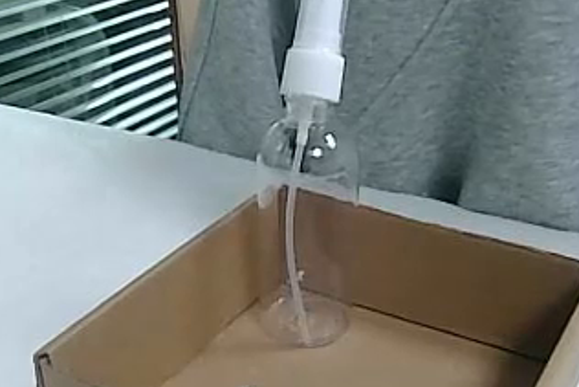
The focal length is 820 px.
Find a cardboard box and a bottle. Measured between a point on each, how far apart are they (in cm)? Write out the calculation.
Cardboard box: pixel (462, 351), depth ≈ 37.4 cm
Bottle: pixel (306, 156), depth ≈ 33.0 cm
Difference across the image ≈ 10.7 cm
Depth difference = 37.4 − 33.0 = 4.4 cm
Distance = √(difference across the image² + depth difference²) = √(10.7² + 4.4²) = 11.6 cm
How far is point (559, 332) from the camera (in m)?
0.354
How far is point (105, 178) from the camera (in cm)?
52.5
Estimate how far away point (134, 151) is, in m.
0.561
